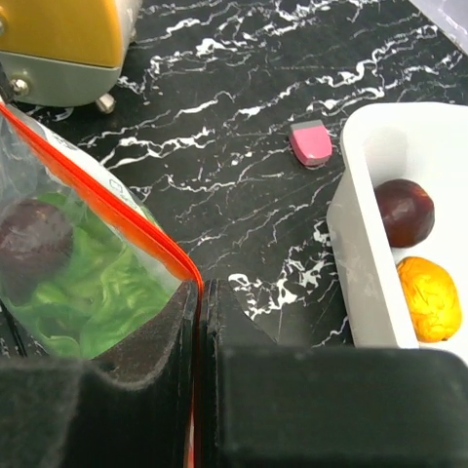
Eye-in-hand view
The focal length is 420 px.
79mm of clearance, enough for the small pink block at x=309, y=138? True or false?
True.
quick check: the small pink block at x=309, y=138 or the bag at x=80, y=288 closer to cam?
The bag.
